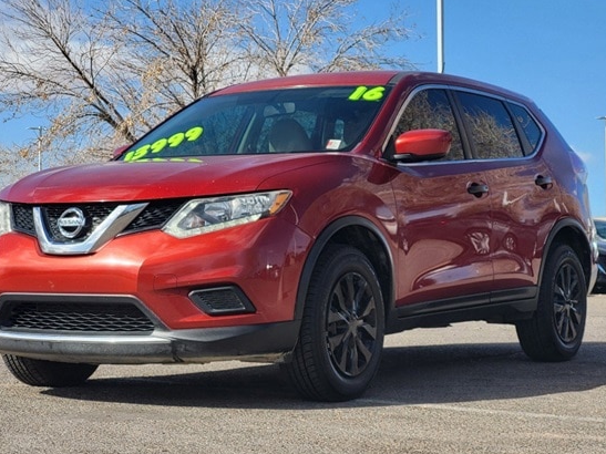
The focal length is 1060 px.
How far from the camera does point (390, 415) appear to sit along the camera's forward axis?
5.06m

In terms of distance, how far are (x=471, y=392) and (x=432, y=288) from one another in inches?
25.3

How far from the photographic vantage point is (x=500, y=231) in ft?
22.4

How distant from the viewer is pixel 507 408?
5385 millimetres

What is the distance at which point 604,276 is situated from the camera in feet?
65.1

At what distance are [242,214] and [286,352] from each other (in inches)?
28.0

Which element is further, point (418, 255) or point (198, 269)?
point (418, 255)

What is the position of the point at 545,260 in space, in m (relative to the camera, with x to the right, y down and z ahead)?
(1.69, 0.24, 7.45)

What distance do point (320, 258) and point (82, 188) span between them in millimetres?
1224

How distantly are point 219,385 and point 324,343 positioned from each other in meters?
1.13

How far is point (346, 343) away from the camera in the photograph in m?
5.47

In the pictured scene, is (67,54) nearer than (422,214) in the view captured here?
No

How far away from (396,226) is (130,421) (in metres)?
1.87

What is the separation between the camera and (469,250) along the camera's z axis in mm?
6488

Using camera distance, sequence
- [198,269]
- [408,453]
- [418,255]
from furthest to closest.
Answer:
[418,255] > [198,269] > [408,453]

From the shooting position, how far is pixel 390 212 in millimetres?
5813

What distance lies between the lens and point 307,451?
13.7 feet

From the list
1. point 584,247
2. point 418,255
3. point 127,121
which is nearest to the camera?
point 418,255

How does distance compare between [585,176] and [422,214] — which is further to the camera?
[585,176]

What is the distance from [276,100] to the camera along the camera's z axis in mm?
6594

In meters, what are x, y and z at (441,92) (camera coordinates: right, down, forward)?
(0.90, -0.87, 6.90)

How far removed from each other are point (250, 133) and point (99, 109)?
18949 mm

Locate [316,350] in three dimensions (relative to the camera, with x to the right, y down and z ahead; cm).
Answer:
(7, 60, 521)
